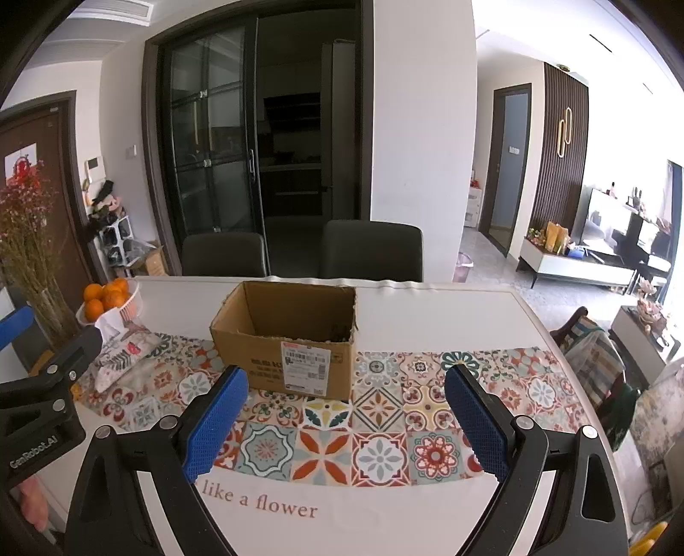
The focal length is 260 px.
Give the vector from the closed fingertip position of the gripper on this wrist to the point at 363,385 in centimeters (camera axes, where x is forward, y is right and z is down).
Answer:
(35.9, 3.3, 13.8)

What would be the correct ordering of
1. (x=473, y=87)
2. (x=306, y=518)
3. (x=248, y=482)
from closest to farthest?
1. (x=306, y=518)
2. (x=248, y=482)
3. (x=473, y=87)

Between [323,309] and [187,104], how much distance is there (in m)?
1.812

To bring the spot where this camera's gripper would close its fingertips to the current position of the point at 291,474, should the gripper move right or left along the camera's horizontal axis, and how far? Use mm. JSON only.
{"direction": "left", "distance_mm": 85}

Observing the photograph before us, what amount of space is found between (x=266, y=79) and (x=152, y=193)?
2367mm

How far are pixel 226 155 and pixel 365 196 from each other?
96.9 centimetres

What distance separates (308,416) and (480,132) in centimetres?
394.6

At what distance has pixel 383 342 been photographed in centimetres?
58.6

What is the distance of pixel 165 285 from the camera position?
79.2 centimetres

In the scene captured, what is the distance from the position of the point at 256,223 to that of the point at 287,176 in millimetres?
1866

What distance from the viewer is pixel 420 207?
1485mm

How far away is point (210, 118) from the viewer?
4.208ft

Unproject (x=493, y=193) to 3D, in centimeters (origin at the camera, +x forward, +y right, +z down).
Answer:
(314.5, 210.7, -145.0)

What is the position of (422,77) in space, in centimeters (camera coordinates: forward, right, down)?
(103.9, 42.1, -119.3)

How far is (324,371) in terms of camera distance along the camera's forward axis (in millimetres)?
407

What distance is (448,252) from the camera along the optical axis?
64.87 inches

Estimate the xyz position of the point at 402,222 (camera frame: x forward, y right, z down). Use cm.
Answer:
(154.5, 35.0, -44.2)

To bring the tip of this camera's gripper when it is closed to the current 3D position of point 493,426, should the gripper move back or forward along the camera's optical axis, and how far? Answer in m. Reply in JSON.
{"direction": "back", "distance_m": 0.060}

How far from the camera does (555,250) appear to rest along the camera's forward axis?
1.954m

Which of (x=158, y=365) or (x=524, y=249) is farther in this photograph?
(x=524, y=249)

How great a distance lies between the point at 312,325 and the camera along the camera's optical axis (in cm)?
54.6

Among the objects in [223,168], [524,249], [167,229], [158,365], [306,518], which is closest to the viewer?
[306,518]

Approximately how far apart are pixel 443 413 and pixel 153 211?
2.136 metres

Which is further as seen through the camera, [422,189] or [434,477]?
[422,189]

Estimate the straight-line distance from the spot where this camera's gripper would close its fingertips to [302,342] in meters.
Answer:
0.254

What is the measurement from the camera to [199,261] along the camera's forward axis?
0.873m

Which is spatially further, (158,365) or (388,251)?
(388,251)
